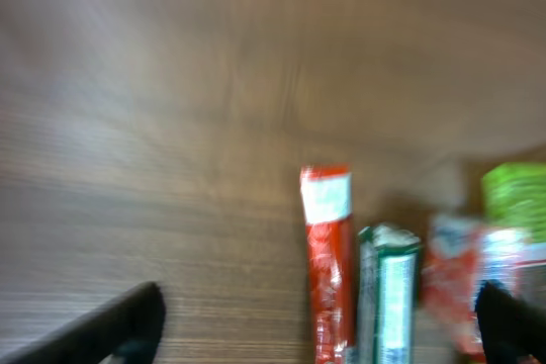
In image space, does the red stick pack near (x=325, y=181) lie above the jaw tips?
yes
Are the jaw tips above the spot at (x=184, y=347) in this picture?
yes
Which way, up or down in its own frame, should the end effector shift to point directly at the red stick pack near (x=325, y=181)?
down
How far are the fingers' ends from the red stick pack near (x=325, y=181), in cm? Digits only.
12.6
